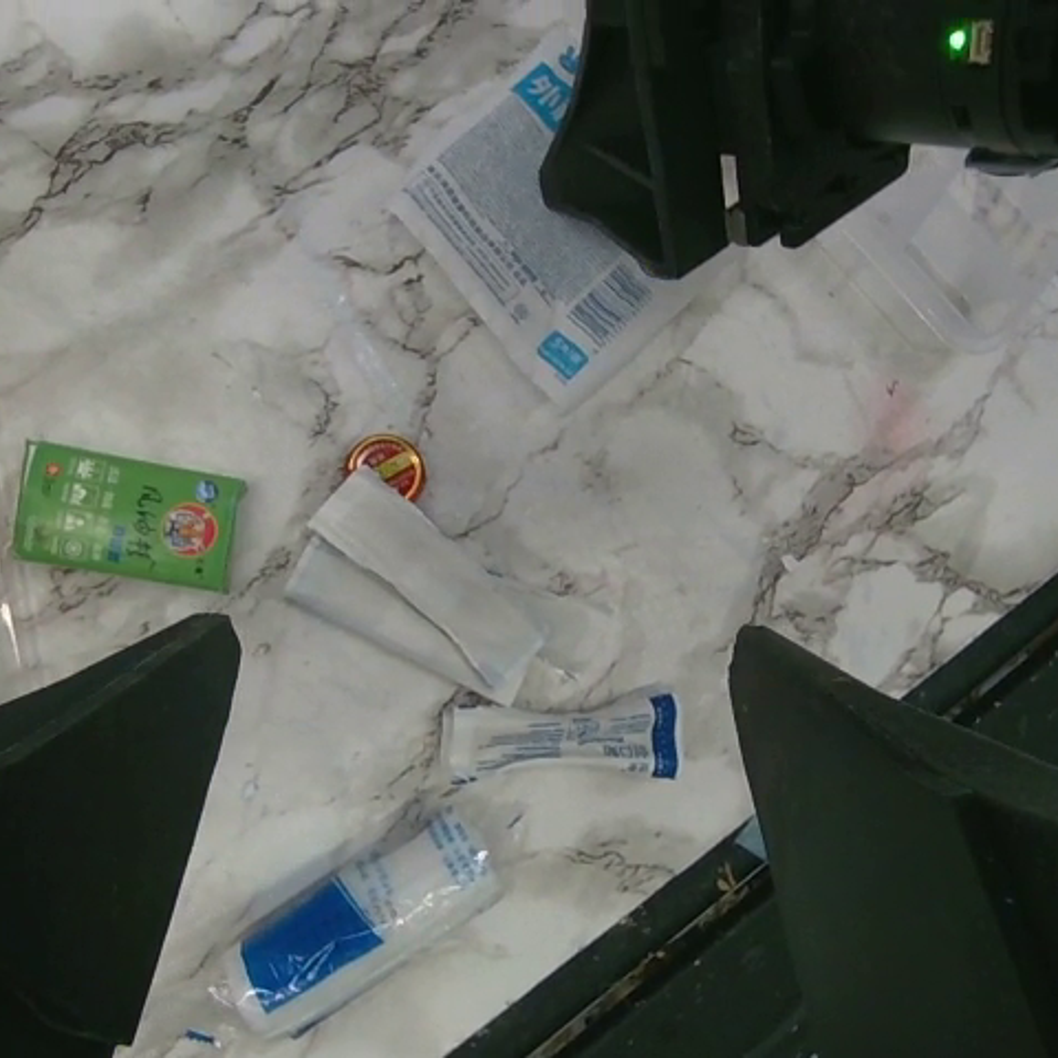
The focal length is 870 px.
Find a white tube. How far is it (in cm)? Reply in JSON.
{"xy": [560, 735], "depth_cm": 28.8}
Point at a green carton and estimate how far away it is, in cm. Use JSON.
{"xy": [131, 514], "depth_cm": 24.3}
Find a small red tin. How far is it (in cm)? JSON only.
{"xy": [382, 459], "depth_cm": 27.6}
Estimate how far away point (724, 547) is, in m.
0.318
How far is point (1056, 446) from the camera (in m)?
0.362
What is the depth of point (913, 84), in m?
0.167
